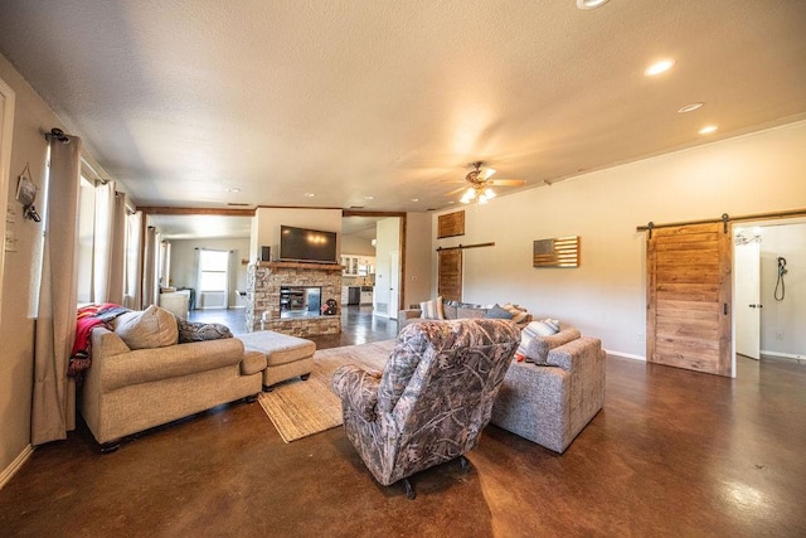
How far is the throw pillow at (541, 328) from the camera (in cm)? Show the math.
Edges: (523, 330), (560, 326)
True span ≈ 32.5 cm
Span in the image = √((560 − 523)² + (330 − 326)²) = 37 px
Focal length ≈ 300 px
Depth = focal length × true span ÷ span in the image = 300 × 32.5 ÷ 37 = 263.5 cm
